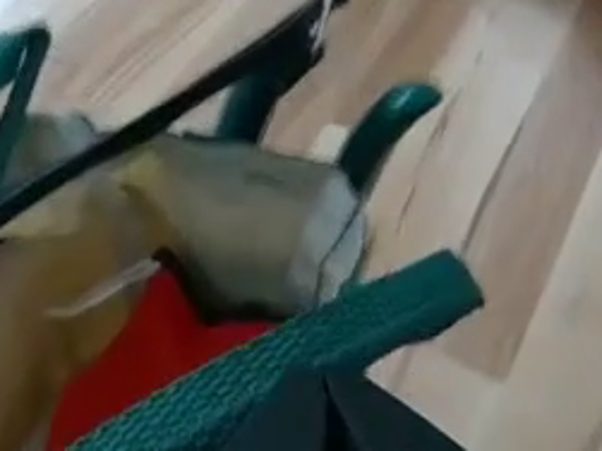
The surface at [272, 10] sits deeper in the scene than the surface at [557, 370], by 131 mm.
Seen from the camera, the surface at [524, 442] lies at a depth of 320 mm.
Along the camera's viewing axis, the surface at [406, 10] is 488 mm out.
